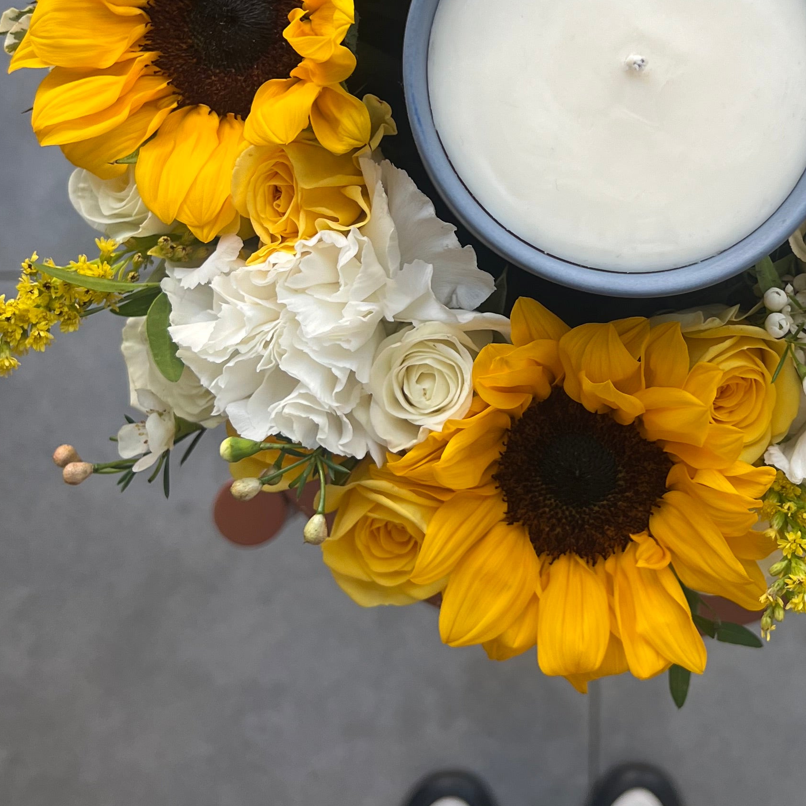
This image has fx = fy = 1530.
To fit around the white carnation at (x=320, y=318), the fingers should spread 80mm.
The camera is separated from the flower arrangement at (x=314, y=157) by 455mm.
From where the picture was taken, the candle at (x=627, y=70) is about 429mm away.
